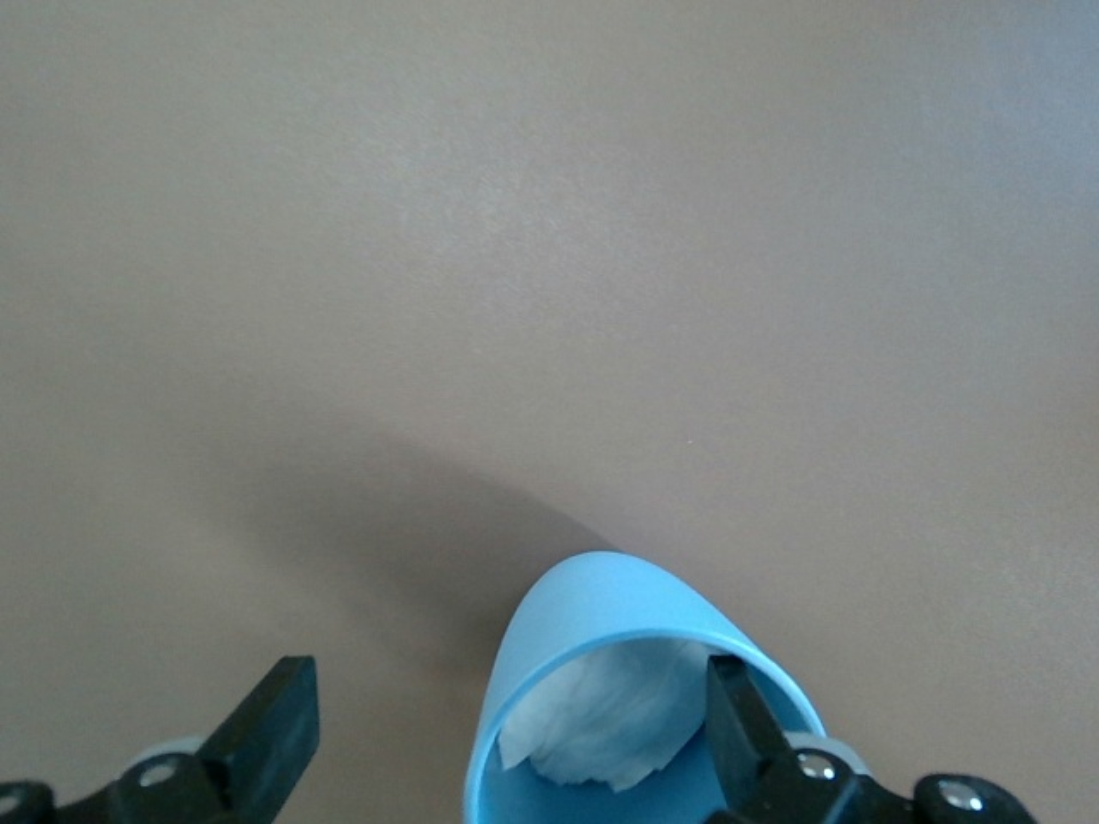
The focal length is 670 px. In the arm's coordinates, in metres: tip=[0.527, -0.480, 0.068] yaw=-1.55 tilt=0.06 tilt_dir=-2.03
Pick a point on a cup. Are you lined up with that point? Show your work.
Cup: at (593, 637)
Spot straight below the gripper: (513, 670)
Error right in the picture ≈ 0.018 m
Error up in the picture ≈ 0.015 m
Picture right, in the arm's axes = (cos(yaw), sin(yaw)) = (cos(-1.55), sin(-1.55)) = (0.021, -1.000)
Picture up, in the arm's axes = (-sin(yaw), cos(yaw)) = (1.000, 0.021)
Move = error right × picture right + error up × picture up = 0.018 × (0.021, -1.000) + 0.015 × (1.000, 0.021) = (0.015, -0.018) m
Target = tip + move = (0.527, -0.480) + (0.015, -0.018) = (0.542, -0.498) m
Length of the move = √(0.015² + (-0.018)²) = 0.023 m
Lined up (within 0.02 m)? 0.023 ≥ 0.02, so no
